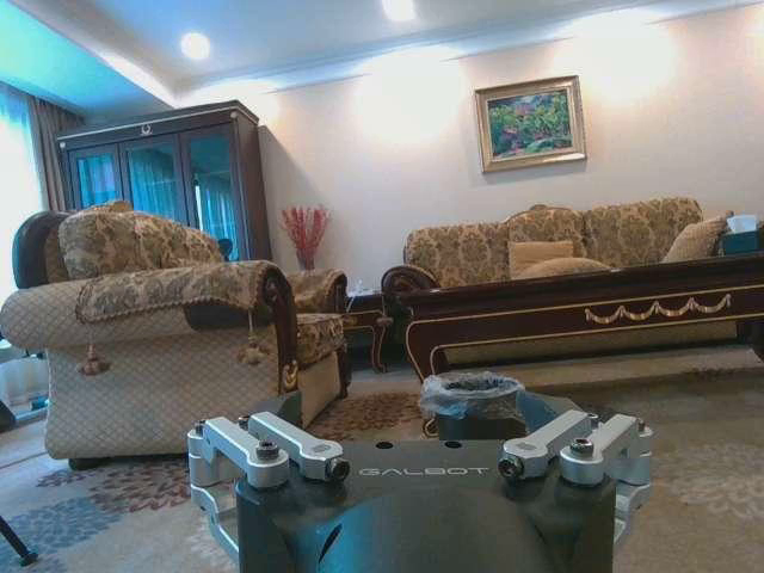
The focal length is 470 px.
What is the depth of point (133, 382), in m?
1.648
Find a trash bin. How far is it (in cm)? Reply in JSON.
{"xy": [468, 405], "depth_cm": 108.3}
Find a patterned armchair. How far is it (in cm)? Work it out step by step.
Position in the image: (165, 337)
Opposite edges: (14, 343), (295, 310)
Apparent size = sqrt((295 - 14)^2 + (343 - 310)^2) = 283 px
Real size: about 93.9 cm
Distance = focal length * real size / apparent size = 470 * 93.9 / 283 = 155.9 cm
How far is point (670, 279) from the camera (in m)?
1.541
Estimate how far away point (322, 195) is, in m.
3.890
